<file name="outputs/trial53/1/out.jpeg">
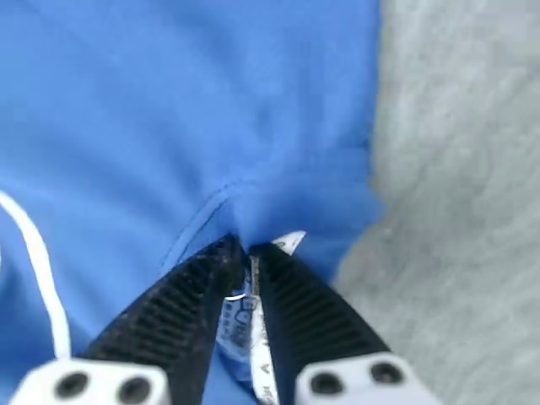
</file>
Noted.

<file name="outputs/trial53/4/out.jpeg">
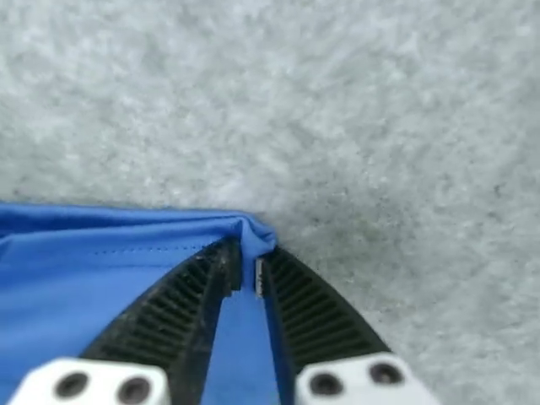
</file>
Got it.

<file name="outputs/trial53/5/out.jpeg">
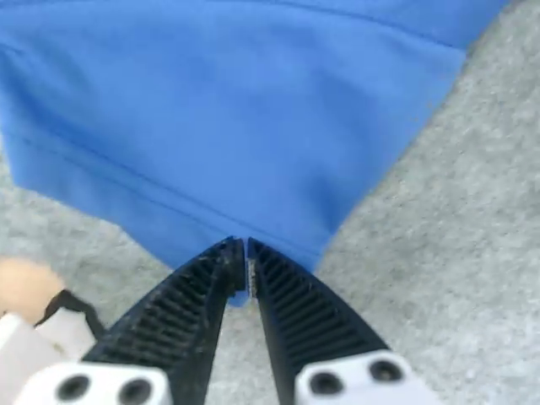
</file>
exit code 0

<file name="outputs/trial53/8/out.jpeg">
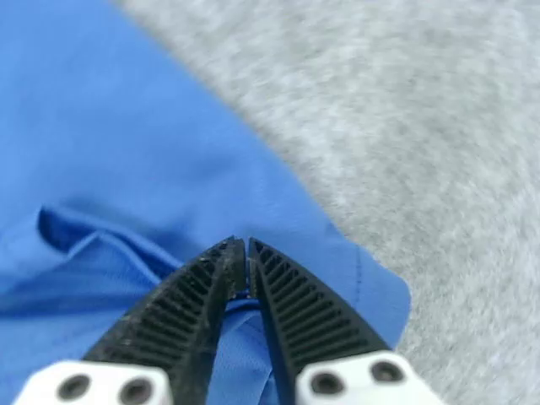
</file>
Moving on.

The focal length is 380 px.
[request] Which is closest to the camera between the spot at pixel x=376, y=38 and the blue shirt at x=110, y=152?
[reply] the blue shirt at x=110, y=152
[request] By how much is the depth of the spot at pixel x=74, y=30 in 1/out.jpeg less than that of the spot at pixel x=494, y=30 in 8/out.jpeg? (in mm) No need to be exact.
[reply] 76 mm
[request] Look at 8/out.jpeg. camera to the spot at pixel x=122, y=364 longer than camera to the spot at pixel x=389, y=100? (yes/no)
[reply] no
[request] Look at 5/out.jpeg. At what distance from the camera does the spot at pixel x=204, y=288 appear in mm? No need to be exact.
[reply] 106 mm
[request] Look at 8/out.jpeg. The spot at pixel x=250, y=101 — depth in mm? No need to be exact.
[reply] 143 mm
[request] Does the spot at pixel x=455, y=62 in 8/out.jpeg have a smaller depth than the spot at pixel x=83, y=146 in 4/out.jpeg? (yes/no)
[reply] no
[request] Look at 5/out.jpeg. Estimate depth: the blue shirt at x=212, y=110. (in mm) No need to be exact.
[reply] 126 mm
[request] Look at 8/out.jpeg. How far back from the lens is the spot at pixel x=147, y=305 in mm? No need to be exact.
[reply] 96 mm
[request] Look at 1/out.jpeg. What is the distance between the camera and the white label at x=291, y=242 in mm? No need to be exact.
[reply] 113 mm
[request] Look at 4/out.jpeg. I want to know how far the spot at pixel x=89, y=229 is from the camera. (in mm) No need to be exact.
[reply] 112 mm
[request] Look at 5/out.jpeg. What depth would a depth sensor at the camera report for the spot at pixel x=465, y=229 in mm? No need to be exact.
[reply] 151 mm
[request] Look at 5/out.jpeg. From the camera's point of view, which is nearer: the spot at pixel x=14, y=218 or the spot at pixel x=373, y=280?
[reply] the spot at pixel x=14, y=218
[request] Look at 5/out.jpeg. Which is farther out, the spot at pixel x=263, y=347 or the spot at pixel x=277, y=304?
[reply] the spot at pixel x=263, y=347
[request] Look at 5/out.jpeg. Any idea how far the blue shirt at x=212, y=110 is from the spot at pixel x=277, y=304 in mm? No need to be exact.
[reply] 65 mm
